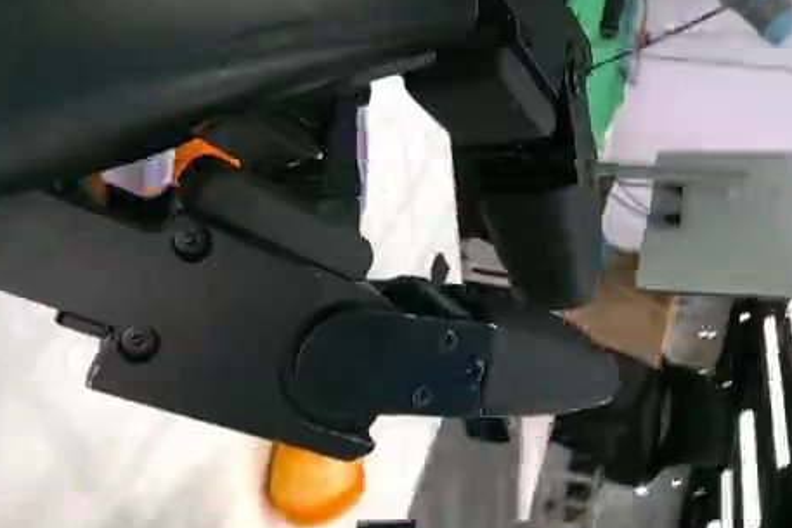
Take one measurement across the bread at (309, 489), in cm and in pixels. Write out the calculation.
Real span ≈ 5.6 cm
Edge pixels: (265, 481), (359, 498)
Span in the image = √((359 − 265)² + (498 − 481)²) = 96 px
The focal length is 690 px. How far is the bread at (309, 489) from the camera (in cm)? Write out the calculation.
Depth = focal length × real span ÷ span in the image = 690 × 5.6 ÷ 96 = 40.2 cm
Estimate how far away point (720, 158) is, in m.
1.503
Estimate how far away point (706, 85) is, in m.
1.969
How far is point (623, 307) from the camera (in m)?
1.371
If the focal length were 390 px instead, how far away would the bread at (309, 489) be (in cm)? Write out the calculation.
Depth = focal length × real span ÷ span in the image = 390 × 5.6 ÷ 96 = 22.8 cm
